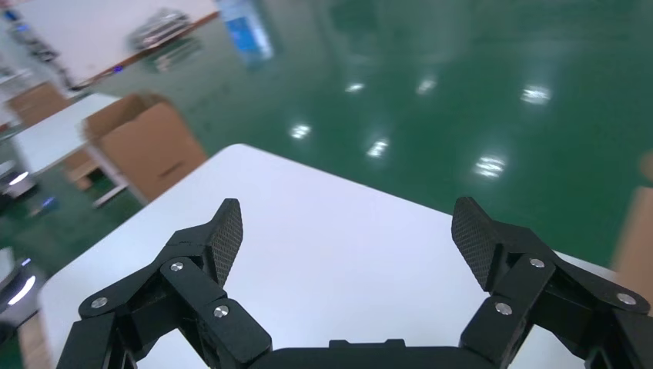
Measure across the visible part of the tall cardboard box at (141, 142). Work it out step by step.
Physical span ≈ 27.8 cm
Endpoints: (113, 164), (180, 115)
Span in pixels = √((180 - 113)² + (164 - 115)²) = 83 px
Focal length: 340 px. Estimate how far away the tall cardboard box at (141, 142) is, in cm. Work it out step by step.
Distance from the camera = focal length × physical span / span in pixels = 340 × 27.8 / 83 = 113.9 cm
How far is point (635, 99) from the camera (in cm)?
151.4
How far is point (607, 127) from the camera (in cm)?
146.6
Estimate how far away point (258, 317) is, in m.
0.51
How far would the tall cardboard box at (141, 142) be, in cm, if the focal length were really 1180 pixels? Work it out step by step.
Distance from the camera = focal length × physical span / span in pixels = 1180 × 27.8 / 83 = 395.2 cm
